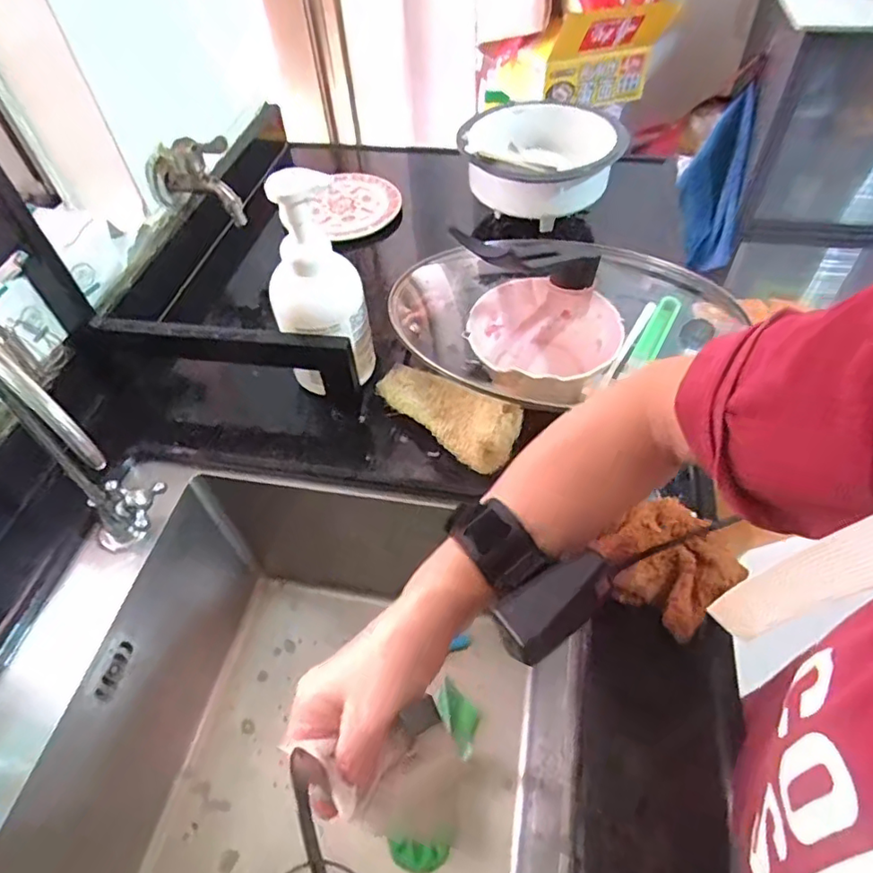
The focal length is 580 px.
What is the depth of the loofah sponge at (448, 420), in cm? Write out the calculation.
Edges: (375, 389), (515, 443)
Real size: about 13.8 cm
Apparent size = sqrt((515 - 375)^2 + (443 - 389)^2) = 150 px
Depth = focal length * real size / apparent size = 580 * 13.8 / 150 = 53.4 cm
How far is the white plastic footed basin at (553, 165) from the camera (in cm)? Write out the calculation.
Edges: (457, 146), (628, 146)
Real size: about 21.3 cm
Apparent size = 628 - 457 = 171 px
Depth = focal length * real size / apparent size = 580 * 21.3 / 171 = 72.2 cm
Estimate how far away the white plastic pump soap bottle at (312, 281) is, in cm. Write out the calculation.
Edges: (269, 175), (325, 394)
Real size: about 19.7 cm
Apparent size = sqrt((325 - 269)^2 + (394 - 175)^2) = 226 px
Depth = focal length * real size / apparent size = 580 * 19.7 / 226 = 50.6 cm
